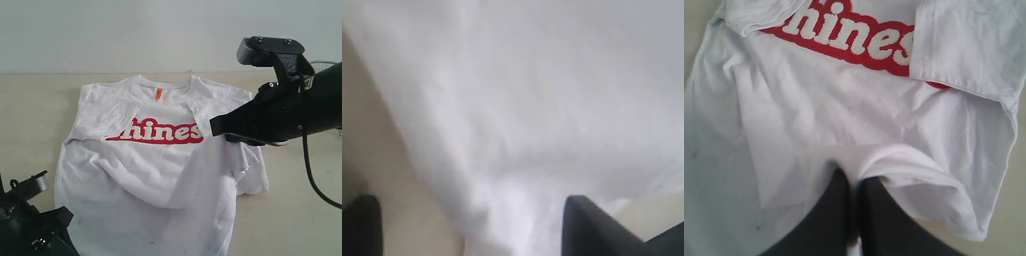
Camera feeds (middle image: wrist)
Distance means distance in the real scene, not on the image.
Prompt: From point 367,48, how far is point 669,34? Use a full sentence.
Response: The estimated distance from point 669,34 to point 367,48 is 0.107 metres.

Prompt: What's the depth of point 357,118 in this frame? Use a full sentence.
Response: Point 357,118 appears at a camera distance of 0.102 metres.

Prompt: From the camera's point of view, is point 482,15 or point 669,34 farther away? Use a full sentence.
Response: In this photo, of point 669,34 and point 482,15, the more distant one is point 669,34.

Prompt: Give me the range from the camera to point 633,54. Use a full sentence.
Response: In camera coordinates, point 633,54 has a depth of 0.153 metres.

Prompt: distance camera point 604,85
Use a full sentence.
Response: Relative to the camera, point 604,85 sits at a depth of 0.153 metres.

